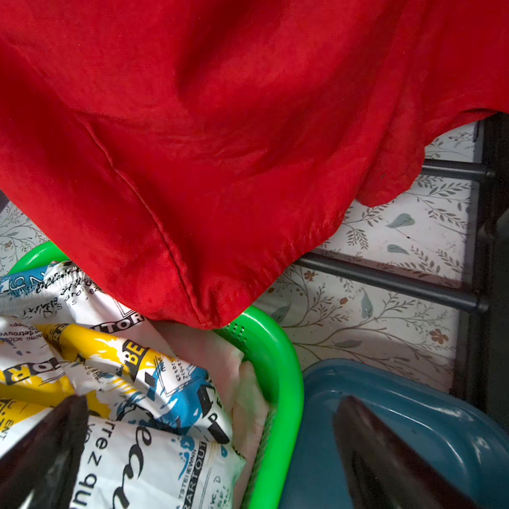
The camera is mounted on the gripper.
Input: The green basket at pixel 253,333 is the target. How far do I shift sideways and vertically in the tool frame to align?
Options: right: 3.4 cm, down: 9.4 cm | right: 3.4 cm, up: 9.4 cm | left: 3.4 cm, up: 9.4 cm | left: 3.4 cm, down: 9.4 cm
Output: right: 3.4 cm, down: 9.4 cm
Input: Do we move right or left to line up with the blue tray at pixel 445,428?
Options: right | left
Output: right
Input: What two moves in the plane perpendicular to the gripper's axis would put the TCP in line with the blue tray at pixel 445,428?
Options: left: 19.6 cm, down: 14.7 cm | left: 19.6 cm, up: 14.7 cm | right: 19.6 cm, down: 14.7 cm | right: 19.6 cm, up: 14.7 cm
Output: right: 19.6 cm, down: 14.7 cm
